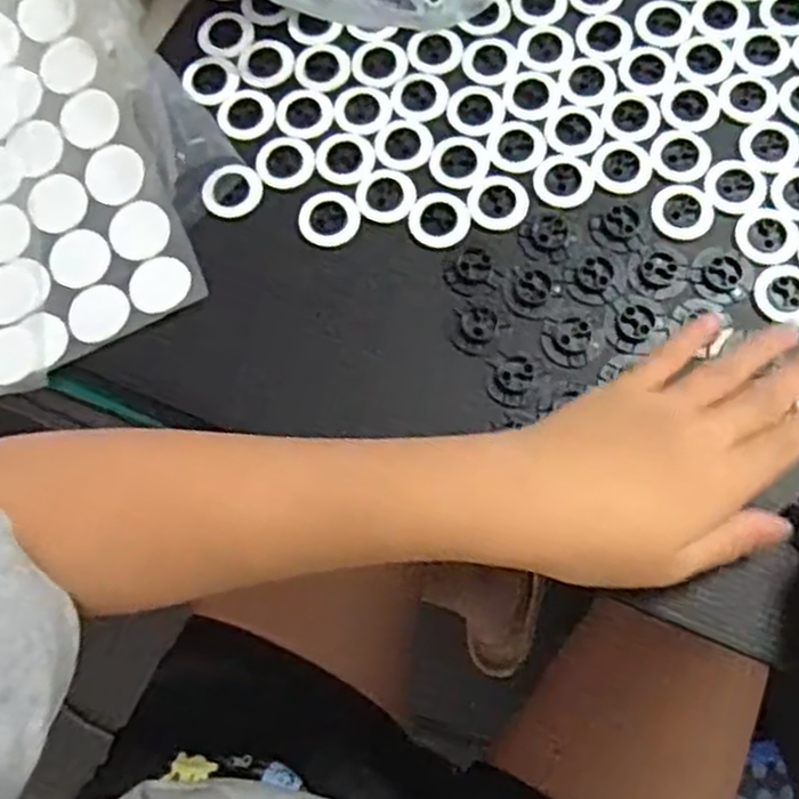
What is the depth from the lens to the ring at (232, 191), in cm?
39.8
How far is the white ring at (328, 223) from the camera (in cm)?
39.4
